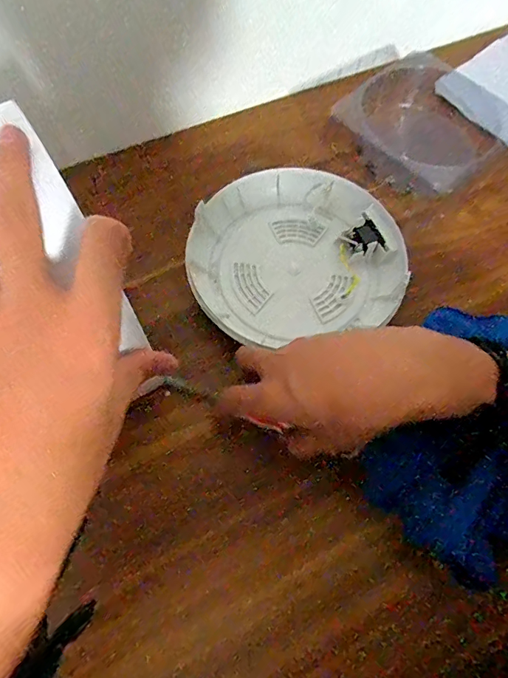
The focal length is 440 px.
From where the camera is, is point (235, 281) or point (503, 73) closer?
point (235, 281)

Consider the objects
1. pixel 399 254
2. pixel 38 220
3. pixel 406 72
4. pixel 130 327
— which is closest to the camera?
pixel 38 220

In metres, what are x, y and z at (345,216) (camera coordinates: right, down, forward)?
(0.093, -0.125, 0.443)

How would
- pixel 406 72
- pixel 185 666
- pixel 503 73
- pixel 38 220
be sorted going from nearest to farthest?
pixel 38 220 < pixel 185 666 < pixel 406 72 < pixel 503 73

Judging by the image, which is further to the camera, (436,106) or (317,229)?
(436,106)

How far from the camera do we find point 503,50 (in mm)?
707

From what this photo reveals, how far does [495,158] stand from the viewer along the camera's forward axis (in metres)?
0.53

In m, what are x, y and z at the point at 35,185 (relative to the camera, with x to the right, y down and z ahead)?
(-0.108, -0.075, 0.214)

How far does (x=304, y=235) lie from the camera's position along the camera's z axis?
45.1 cm

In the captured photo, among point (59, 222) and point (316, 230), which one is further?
point (316, 230)

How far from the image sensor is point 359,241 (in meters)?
0.43

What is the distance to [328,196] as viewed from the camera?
449 millimetres

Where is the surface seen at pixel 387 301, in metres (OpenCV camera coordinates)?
(0.126, -0.035, 0.412)

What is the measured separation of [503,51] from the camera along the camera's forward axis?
27.84 inches

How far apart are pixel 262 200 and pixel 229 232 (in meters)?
0.05

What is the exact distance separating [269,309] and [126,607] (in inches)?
10.61

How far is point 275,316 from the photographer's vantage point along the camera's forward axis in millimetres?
412

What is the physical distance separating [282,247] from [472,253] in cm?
20.5

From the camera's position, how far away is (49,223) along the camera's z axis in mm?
213

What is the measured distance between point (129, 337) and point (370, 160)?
38.6 cm

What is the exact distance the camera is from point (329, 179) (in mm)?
448

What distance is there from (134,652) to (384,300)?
1.150ft

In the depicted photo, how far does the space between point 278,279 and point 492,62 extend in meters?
0.65
